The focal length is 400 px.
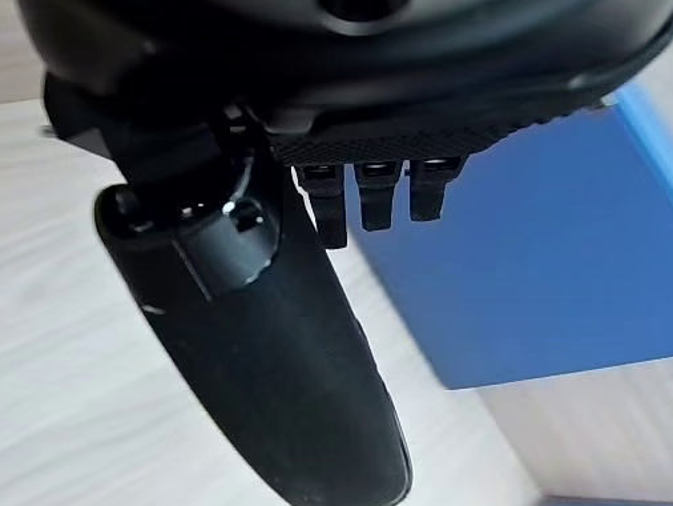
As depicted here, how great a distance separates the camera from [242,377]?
2.60 inches

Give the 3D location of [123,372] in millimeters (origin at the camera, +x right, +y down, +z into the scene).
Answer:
(-148, 82, 272)

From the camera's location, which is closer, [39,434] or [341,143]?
[341,143]

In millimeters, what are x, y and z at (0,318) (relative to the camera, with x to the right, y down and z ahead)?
(-216, 42, 252)

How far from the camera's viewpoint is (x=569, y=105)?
0.063 m

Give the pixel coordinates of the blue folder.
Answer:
(553, 265)

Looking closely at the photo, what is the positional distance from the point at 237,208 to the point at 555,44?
46 millimetres

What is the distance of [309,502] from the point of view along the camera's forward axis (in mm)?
87

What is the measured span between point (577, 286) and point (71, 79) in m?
0.288

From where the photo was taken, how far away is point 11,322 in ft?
0.831

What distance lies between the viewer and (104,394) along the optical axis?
0.861 feet

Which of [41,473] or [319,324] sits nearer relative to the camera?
[319,324]

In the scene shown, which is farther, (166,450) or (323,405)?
(166,450)

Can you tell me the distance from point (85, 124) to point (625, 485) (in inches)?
18.54

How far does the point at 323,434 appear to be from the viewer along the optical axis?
7.5cm

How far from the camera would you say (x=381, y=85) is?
2.12 inches

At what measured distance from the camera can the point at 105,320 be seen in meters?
0.278

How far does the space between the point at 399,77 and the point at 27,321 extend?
30.2 cm
